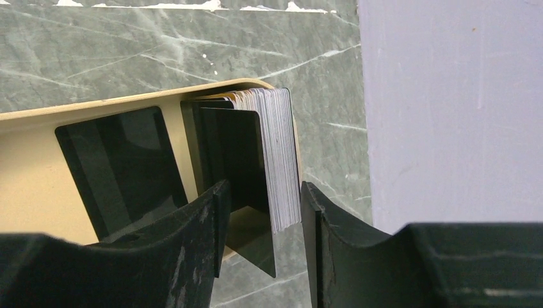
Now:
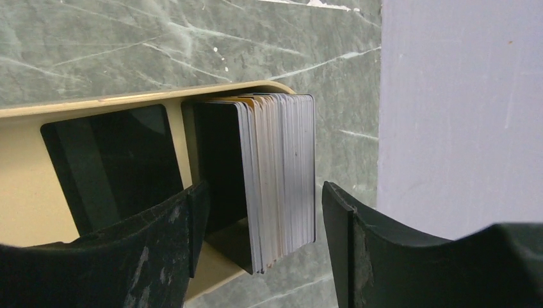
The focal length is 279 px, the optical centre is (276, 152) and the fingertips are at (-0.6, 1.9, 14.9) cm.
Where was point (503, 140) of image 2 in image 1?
[478, 120]
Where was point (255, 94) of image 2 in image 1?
[237, 90]
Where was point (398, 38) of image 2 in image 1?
[375, 35]
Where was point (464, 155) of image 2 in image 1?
[445, 138]
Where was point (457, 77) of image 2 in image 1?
[431, 65]
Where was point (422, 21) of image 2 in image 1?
[395, 17]
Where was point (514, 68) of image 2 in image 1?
[480, 53]
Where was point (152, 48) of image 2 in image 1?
[148, 58]
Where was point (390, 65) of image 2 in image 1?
[371, 59]
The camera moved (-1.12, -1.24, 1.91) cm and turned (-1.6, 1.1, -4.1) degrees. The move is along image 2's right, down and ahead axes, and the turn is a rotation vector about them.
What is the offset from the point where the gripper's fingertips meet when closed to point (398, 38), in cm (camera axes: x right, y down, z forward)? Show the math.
In image 1: (375, 35)
Lens distortion: small, but there's too little parallax to triangulate reliably
Estimated depth ≈ 26.1 cm
Right of the camera = (x − centre x) × depth / focal length = (398 − 276) × 26.1 / 279 = 11.4 cm
Down from the camera = (y − centre y) × depth / focal length = (38 − 152) × 26.1 / 279 = -10.7 cm
From the fingertips = (right, down, depth) − fingertips = (11.4, -10.7, 26.1) − (-0.6, 1.9, 14.9) = (12.0, -12.6, 11.2) cm
Would the fingertips close on that exact spot? no
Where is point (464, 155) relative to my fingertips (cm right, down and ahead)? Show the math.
In image 1: (445, 138)
Lens distortion: small
Corrected for the turn = (445, 138) rotated by (1.6, -1.1, 4.1) degrees = (439, 142)
Parallax in x = 439 − 464 = -25 px
Pixels from centre = 439 − 276 = 163 px
Depth = (focal length × move right − pixels from centre × move ahead) / parallax = (279 × (-1.12) − 163 × 1.91) / (-25) = (-312.48 − 311.33) / (-25) = -623.81 / (-25) = 25.0 cm
Right of the camera ≈ 17.1 cm
Down from the camera ≈ 0.3 cm
From the fingertips = (right, down, depth) − fingertips = (17.1, 0.3, 25.0) − (-0.6, 1.9, 14.9) = (17.7, -1.6, 10.1) cm
Would the fingertips close on that exact spot? no
